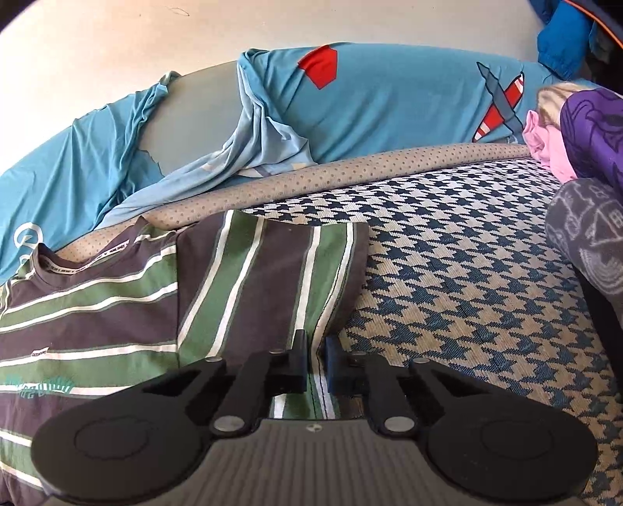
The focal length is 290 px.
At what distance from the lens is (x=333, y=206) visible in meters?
0.28

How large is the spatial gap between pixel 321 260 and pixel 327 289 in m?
0.03

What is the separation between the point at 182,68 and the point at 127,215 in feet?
0.74

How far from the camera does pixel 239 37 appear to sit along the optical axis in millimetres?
303

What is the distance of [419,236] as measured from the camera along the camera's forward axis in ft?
0.77

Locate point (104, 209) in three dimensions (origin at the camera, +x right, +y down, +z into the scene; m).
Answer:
(-0.258, -0.075, 0.287)

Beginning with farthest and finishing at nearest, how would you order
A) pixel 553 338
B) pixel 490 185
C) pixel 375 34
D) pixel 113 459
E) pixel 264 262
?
pixel 375 34 > pixel 490 185 > pixel 264 262 > pixel 553 338 > pixel 113 459

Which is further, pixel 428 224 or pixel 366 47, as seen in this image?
pixel 366 47

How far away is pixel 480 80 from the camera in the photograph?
32.4cm

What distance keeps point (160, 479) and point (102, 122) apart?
1.295 ft

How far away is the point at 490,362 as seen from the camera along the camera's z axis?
145 mm

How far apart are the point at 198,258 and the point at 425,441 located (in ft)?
0.71

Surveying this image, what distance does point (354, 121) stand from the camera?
0.32 metres

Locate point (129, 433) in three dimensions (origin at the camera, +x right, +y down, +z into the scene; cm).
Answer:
(-3.9, 3.5, 4.6)

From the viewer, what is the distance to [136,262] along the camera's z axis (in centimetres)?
24.7

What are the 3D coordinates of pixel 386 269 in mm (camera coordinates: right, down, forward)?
(54, -1, 211)

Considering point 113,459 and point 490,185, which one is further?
point 490,185

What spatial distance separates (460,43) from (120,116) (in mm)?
548

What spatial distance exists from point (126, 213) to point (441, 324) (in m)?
0.34

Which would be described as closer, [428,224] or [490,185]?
[428,224]

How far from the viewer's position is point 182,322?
0.19 metres

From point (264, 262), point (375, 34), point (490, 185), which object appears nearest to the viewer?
point (264, 262)

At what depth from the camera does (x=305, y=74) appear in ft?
0.95
